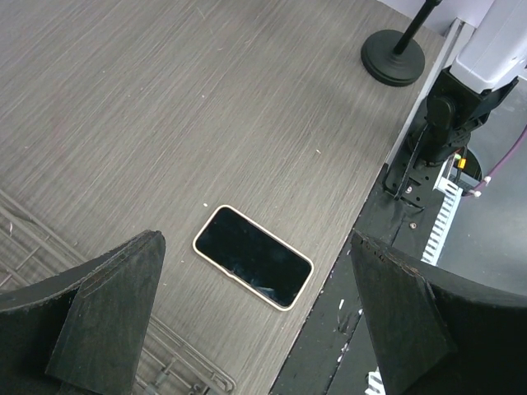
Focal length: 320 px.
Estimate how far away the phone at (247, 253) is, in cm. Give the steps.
Real size ≈ 14.9 cm
Edge pixels: (205, 224), (302, 290)
Apparent size = √((302 - 205)² + (290 - 224)²) = 117 px
Depth = focal length · real size / apparent size = 320 · 14.9 / 117 = 40.8 cm
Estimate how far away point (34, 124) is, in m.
0.441
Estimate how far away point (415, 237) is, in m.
0.460
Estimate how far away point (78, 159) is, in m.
0.434
